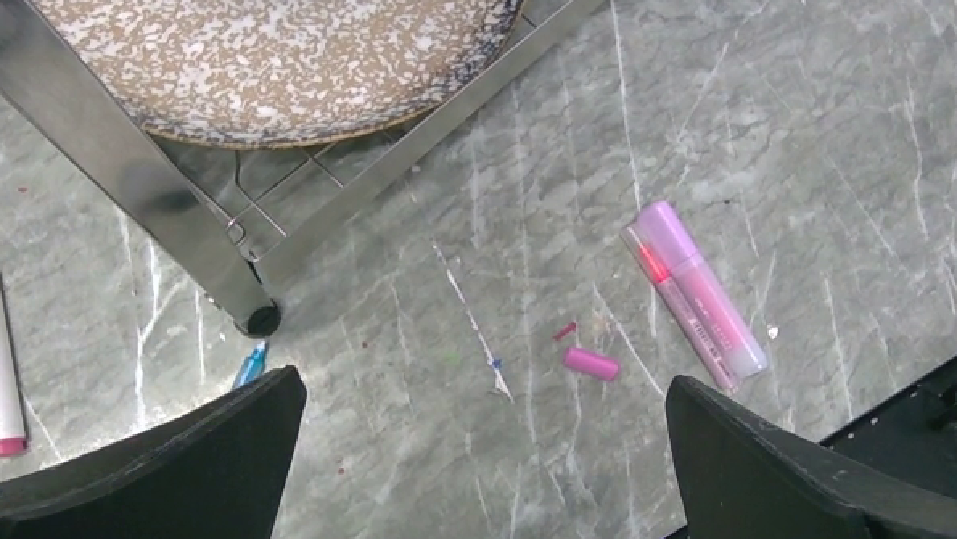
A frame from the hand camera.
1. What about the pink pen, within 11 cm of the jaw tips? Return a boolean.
False
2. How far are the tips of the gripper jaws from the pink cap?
About 21.7 cm.
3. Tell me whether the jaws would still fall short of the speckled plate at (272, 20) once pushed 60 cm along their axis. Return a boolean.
False
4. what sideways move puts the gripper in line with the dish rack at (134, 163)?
10.2 cm to the left.
